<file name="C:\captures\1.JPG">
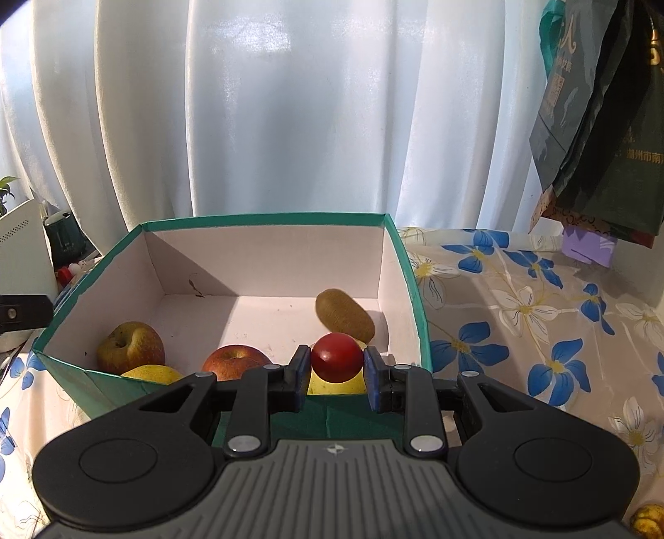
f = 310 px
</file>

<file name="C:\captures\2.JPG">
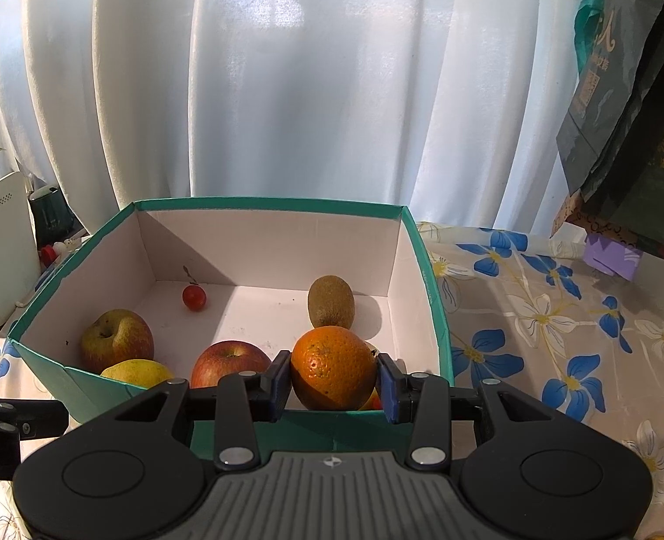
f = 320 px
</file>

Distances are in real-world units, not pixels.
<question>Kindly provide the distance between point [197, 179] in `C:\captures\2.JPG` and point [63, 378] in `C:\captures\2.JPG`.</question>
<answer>14.2 in</answer>
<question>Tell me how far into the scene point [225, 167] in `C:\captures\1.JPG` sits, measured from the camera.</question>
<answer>16.9 in</answer>
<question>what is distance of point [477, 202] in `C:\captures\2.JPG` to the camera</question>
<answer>19.0 in</answer>
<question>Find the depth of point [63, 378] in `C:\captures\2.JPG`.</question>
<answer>5.5 in</answer>
